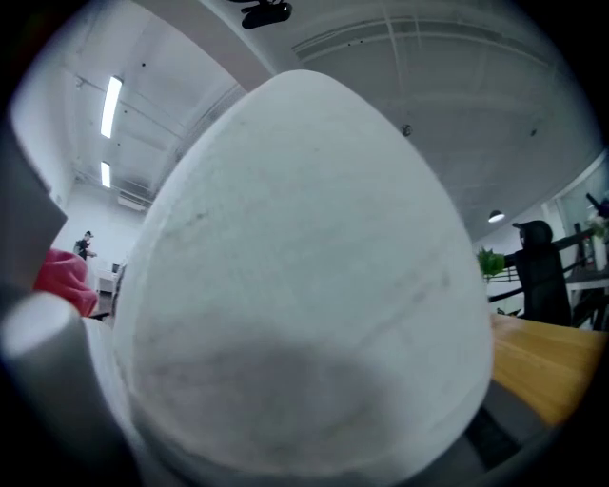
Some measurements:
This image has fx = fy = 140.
From the viewpoint of this photo, the spot at <206, 124> is 1.69 metres away.
